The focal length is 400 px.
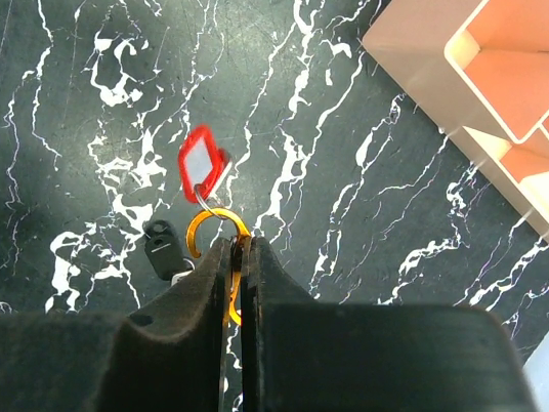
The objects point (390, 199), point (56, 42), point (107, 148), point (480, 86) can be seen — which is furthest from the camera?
point (390, 199)

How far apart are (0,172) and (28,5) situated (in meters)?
0.100

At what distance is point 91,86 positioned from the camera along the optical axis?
238 millimetres

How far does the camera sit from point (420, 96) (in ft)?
0.937

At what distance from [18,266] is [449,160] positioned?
0.338 m

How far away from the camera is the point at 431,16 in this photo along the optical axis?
0.222 meters

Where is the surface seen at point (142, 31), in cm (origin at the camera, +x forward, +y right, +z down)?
(23.4, -7.8, -10.4)

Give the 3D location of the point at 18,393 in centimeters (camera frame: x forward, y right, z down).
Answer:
(3.0, -1.9, 1.4)

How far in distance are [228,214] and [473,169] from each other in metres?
0.278

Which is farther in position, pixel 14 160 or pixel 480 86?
pixel 480 86

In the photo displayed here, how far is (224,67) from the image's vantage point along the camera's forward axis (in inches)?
10.09

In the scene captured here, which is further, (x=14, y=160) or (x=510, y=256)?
(x=510, y=256)

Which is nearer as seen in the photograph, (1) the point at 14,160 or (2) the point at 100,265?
(1) the point at 14,160

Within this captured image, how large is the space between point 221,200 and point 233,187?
0.042ft

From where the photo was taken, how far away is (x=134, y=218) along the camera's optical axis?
0.280 metres

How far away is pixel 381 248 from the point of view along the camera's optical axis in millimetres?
357

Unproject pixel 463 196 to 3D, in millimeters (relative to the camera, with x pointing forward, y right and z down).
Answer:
(360, 167, -9)

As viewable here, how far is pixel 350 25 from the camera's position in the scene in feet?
0.882

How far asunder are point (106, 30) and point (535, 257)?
445 mm

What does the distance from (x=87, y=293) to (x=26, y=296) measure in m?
0.041

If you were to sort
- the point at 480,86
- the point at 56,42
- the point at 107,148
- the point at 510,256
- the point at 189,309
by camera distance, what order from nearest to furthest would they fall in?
the point at 189,309 → the point at 56,42 → the point at 107,148 → the point at 480,86 → the point at 510,256

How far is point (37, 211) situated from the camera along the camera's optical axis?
259 millimetres

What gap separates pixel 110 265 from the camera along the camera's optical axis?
0.949 feet
